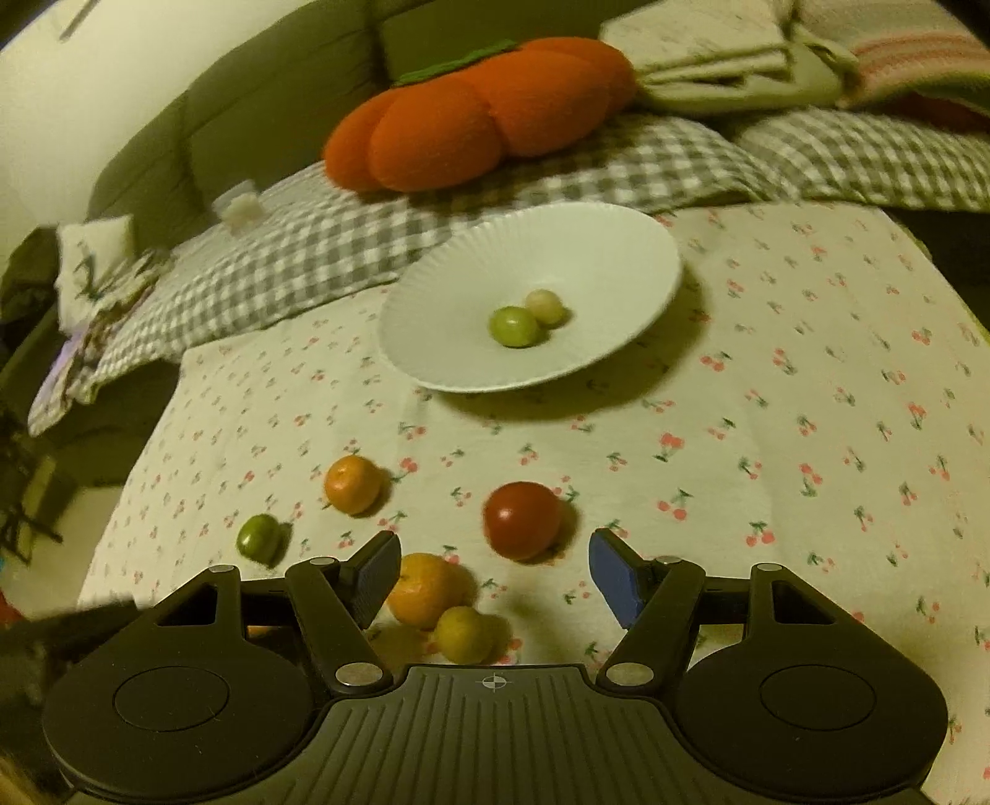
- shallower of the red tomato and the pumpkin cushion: The red tomato
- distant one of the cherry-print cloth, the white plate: The white plate
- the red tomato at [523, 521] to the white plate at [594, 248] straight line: 226 mm
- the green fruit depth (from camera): 294 mm
